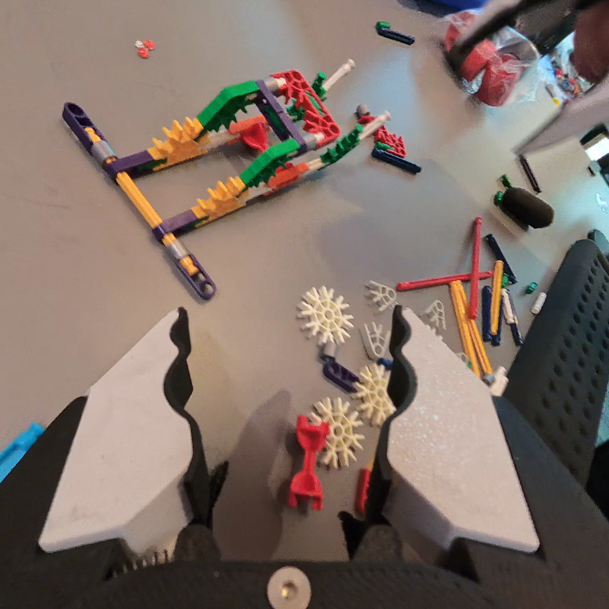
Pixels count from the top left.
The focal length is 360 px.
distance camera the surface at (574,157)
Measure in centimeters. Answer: Approx. 61.0 cm.
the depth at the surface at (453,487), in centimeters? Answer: Approx. 6.4 cm.
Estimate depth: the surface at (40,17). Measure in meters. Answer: Approx. 0.202 m.
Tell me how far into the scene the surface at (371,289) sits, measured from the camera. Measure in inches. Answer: Approx. 10.1 in.
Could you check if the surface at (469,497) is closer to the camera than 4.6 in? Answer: Yes.
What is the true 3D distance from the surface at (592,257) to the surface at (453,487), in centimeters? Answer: Approx. 50.1 cm.
